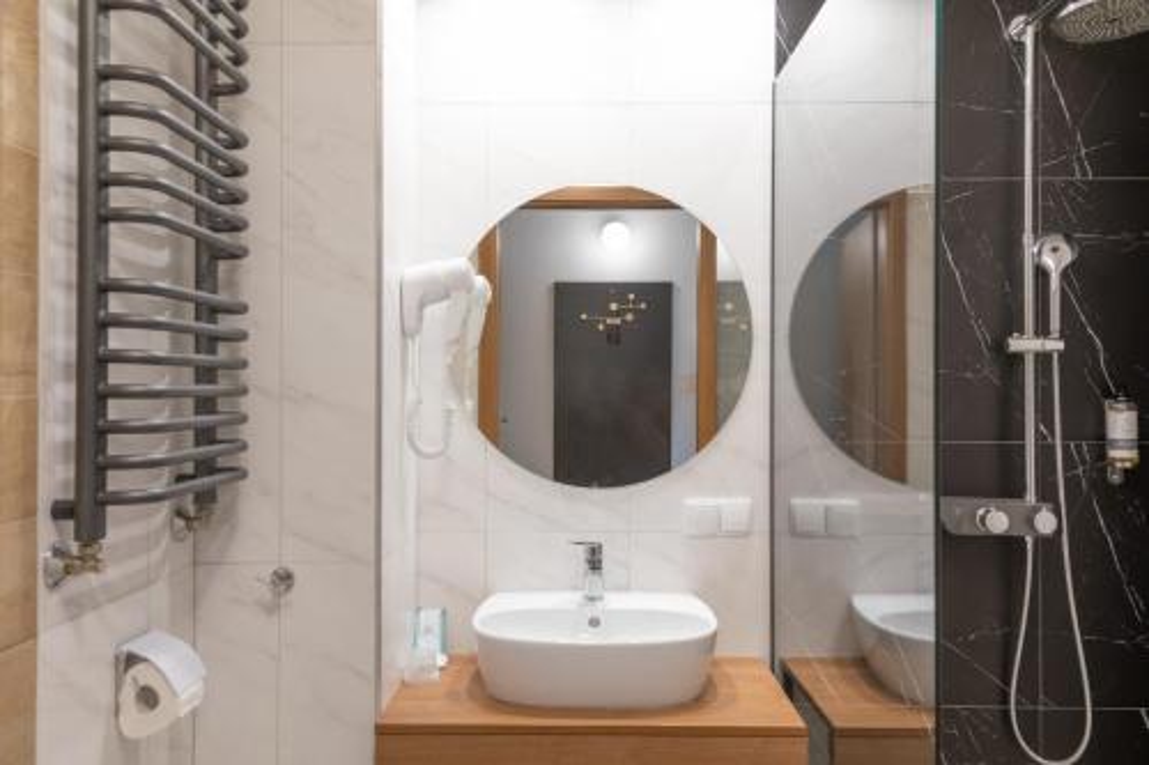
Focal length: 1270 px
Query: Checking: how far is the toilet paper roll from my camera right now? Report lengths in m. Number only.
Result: 1.86
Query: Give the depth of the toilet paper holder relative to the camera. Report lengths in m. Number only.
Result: 1.83
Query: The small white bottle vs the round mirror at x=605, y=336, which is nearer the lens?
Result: small white bottle
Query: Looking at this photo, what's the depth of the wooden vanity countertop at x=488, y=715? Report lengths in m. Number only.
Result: 2.18
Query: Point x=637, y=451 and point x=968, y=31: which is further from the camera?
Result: point x=637, y=451
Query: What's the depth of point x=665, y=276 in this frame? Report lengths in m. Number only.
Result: 2.57
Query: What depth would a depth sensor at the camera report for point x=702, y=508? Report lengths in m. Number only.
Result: 2.55
